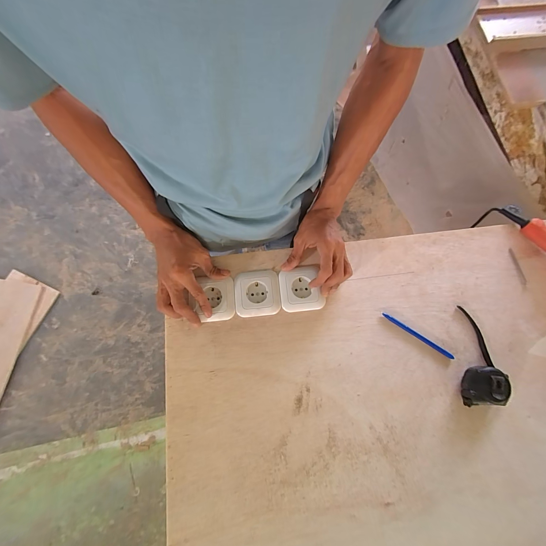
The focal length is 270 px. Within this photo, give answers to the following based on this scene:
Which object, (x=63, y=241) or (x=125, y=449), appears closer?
(x=125, y=449)

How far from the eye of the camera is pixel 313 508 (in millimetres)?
398

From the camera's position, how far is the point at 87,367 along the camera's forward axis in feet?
3.958

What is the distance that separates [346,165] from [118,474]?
1.419 m

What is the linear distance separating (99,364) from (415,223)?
1552mm

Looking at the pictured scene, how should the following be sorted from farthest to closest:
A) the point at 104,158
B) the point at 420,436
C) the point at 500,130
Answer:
the point at 500,130 → the point at 420,436 → the point at 104,158

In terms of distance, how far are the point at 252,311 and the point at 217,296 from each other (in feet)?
0.239

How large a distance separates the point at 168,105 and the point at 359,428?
1.635 ft

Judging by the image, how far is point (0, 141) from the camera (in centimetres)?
139.1

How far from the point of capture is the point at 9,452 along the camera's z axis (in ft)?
3.666

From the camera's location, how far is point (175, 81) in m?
0.219

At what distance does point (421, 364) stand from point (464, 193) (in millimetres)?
763

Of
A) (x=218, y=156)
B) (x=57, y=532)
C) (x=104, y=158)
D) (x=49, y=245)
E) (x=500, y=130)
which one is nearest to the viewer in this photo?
(x=218, y=156)

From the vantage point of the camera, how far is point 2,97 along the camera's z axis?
0.903 ft

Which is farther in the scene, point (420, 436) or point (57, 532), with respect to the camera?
point (57, 532)

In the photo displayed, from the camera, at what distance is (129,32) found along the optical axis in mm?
188

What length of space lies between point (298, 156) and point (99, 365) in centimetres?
131.0

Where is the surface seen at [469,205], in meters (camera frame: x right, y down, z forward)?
(0.681, -0.232, 0.894)

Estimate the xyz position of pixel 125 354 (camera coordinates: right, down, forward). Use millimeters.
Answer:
(-655, 362, 1208)

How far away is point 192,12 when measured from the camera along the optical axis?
0.582ft

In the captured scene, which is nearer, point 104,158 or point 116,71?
point 116,71

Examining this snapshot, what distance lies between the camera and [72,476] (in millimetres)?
1104

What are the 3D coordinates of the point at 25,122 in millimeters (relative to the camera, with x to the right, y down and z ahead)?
(-1292, -788, 1422)
